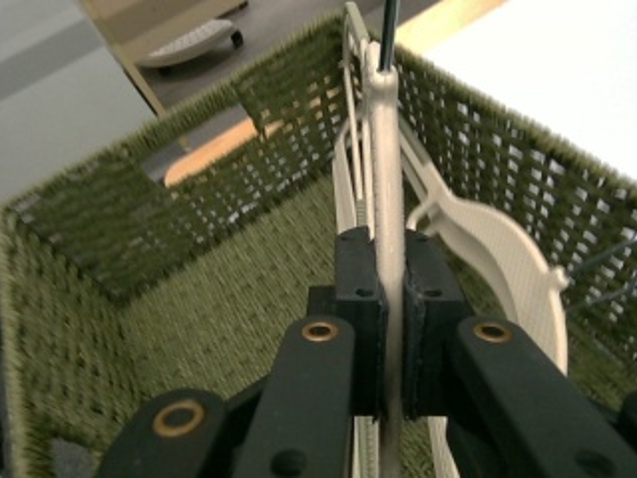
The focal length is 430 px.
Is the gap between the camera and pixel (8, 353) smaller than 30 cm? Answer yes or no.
Yes
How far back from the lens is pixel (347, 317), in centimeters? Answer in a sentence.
It's roughly 8.0 cm from the lens.
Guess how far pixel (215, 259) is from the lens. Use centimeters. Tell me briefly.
Looks like 35.1 cm.
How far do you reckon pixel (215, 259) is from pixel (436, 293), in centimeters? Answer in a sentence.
It comes to 28.9 cm.
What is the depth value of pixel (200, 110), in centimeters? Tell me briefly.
About 29.0 cm from the camera.
